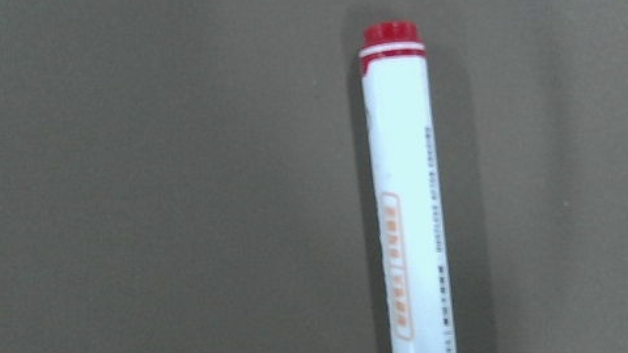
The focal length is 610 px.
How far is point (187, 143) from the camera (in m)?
0.152
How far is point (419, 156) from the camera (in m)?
0.137
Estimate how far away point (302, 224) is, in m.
0.152
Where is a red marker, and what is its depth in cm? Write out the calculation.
Pixel: (415, 288)
Edge pixels: (382, 257), (445, 251)
Apparent size = √((445 − 382)² + (257 − 251)²) = 63 px
Actual size ≈ 1.5 cm
Distance from the camera = focal length × actual size / apparent size = 610 × 1.5 / 63 = 14.5 cm
